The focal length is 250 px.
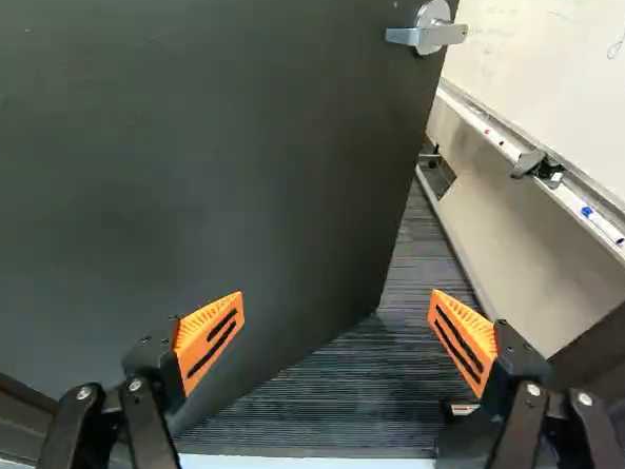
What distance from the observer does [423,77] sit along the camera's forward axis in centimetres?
47.9

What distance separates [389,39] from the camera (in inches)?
15.62

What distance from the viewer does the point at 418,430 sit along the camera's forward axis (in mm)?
784

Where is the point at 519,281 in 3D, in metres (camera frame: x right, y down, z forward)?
(0.779, 0.179, 0.890)

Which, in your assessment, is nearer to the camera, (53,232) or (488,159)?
(53,232)

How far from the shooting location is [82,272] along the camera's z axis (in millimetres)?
391

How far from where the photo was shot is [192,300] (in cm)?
52.0

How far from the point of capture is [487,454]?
0.488 meters

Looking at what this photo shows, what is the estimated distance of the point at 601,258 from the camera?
0.616 metres

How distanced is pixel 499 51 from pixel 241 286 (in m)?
1.235

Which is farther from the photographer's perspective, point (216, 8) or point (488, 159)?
point (488, 159)

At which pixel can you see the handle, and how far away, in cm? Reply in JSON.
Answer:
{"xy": [431, 30], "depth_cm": 38.0}

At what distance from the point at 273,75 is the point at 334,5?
12.2 centimetres

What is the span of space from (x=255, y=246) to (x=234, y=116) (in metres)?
0.246

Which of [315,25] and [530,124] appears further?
[530,124]

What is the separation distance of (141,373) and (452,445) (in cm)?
86.0

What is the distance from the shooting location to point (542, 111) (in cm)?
70.7

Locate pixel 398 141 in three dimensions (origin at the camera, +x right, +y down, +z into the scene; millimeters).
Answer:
(192, -205, 549)
